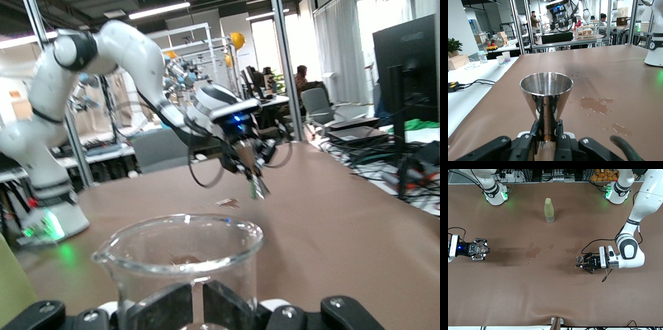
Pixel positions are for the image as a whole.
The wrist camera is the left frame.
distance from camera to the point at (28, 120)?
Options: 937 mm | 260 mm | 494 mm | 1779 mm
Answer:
937 mm
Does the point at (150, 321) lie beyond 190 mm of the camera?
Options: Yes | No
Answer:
No
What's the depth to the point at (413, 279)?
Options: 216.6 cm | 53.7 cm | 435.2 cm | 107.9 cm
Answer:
53.7 cm
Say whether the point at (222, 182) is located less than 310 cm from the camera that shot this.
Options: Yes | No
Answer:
Yes
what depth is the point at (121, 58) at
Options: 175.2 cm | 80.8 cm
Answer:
80.8 cm
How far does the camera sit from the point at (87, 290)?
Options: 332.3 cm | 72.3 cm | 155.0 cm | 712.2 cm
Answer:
72.3 cm
